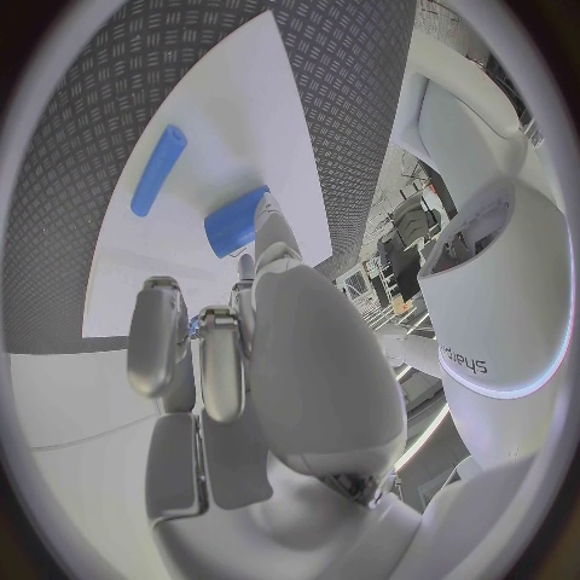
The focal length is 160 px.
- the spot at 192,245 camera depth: 146 mm.
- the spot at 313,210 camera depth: 201 mm.
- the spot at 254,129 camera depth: 89 mm.
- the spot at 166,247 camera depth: 126 mm.
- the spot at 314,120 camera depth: 100 mm.
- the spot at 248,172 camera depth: 115 mm.
